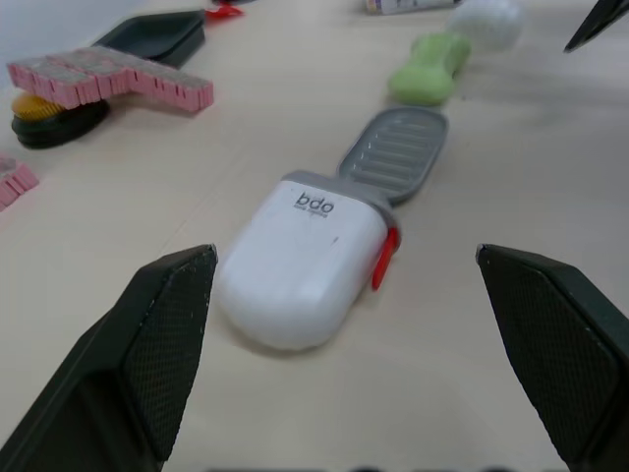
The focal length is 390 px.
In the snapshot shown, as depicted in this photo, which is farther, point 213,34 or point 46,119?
point 213,34

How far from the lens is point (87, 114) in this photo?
325 millimetres

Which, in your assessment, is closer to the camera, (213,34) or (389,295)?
(389,295)

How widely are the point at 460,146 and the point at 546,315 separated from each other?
0.686 feet

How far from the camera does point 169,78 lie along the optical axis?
1.045ft

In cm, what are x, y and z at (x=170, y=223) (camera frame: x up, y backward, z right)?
(0.8, -24.6, -9.3)

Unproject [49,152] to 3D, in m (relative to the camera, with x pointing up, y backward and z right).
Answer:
(0.069, -0.319, -0.222)

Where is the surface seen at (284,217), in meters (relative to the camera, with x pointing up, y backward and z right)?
(0.009, -0.186, -0.015)

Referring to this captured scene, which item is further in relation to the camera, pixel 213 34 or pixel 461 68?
pixel 213 34

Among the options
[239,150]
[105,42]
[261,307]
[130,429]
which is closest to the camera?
[130,429]

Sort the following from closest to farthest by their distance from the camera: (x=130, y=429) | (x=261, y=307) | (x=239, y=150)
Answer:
(x=130, y=429) < (x=261, y=307) < (x=239, y=150)

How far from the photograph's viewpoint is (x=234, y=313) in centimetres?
16.8

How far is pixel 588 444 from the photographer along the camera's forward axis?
2.49 inches

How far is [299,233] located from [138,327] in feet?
0.39

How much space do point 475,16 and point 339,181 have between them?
222 millimetres

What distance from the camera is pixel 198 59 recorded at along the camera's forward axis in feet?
1.32

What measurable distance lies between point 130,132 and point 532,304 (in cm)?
33.3

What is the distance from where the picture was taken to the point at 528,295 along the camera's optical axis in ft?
0.26

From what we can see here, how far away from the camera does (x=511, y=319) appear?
0.284 ft

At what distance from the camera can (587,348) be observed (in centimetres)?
6.2

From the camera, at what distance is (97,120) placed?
1.100 feet

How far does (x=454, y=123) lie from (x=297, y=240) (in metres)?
0.17

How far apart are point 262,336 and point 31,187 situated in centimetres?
24.4
